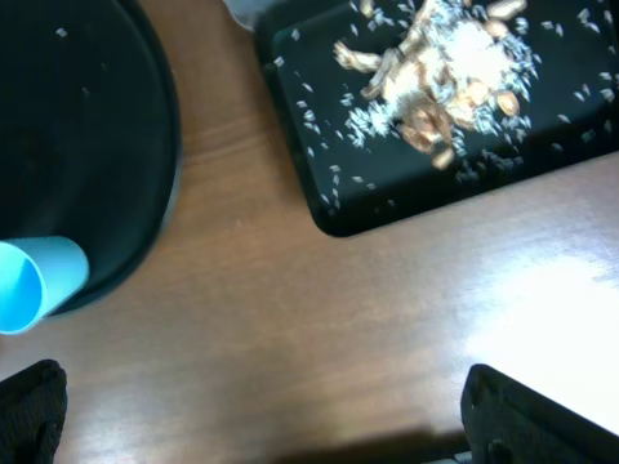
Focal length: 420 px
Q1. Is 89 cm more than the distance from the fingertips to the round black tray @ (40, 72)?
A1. Yes.

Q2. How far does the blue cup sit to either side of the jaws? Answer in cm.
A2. That's 22.5 cm left.

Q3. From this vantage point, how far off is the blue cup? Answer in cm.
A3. I'd estimate 39.0 cm.

